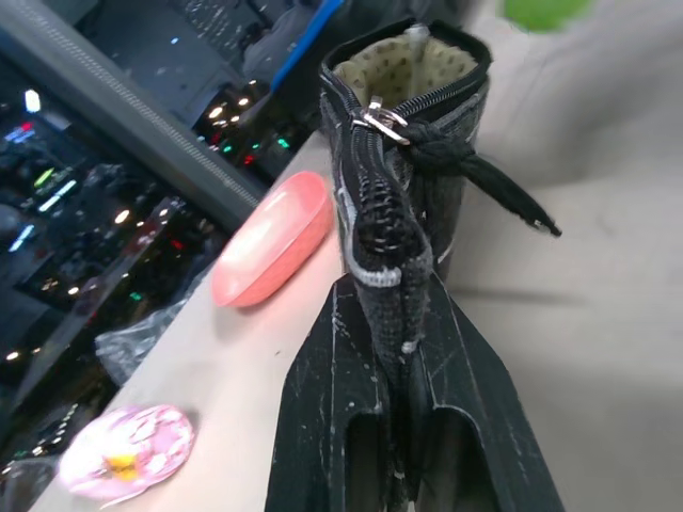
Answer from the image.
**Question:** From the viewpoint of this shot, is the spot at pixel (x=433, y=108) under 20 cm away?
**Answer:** yes

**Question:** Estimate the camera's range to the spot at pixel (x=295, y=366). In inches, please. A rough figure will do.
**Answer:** 3 in

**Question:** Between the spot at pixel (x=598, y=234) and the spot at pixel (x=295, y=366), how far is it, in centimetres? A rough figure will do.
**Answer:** 16 cm

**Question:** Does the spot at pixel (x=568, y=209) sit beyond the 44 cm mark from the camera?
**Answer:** no

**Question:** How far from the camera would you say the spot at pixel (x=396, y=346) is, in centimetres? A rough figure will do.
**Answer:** 6 cm

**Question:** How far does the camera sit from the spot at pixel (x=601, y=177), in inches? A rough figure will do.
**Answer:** 7 in

